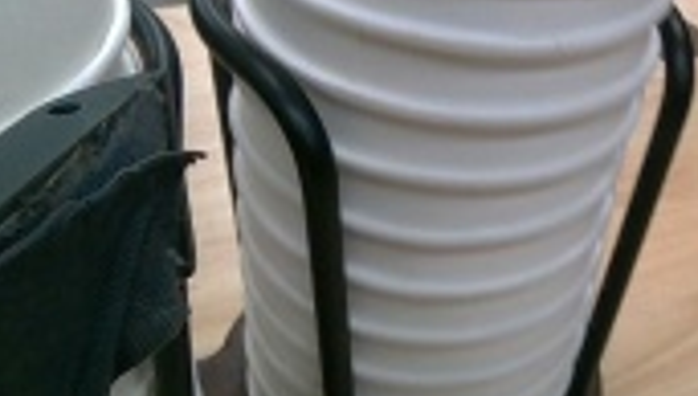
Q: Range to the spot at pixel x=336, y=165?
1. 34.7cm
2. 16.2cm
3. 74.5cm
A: 2
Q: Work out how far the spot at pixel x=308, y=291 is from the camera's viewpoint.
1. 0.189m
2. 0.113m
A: 1
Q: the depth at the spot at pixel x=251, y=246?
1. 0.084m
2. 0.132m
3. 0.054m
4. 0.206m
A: 4
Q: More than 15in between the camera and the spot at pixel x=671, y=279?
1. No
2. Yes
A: 1
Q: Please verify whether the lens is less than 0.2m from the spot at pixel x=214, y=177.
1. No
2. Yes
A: 1
